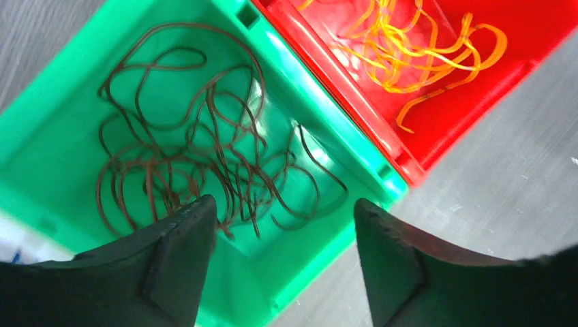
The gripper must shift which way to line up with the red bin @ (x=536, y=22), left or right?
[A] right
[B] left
A

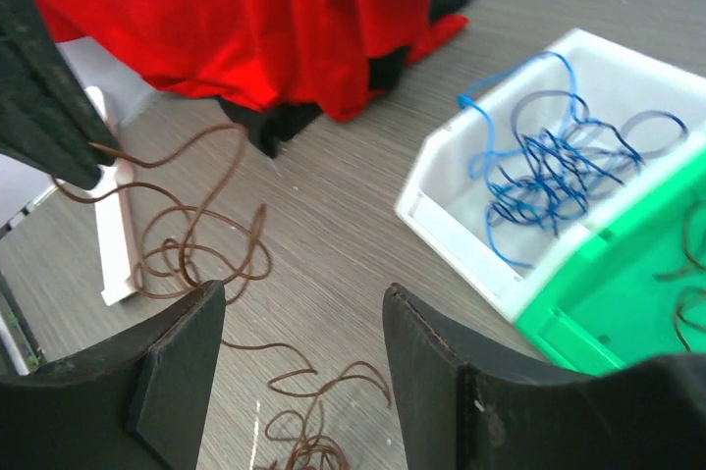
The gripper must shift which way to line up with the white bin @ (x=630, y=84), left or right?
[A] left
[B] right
B

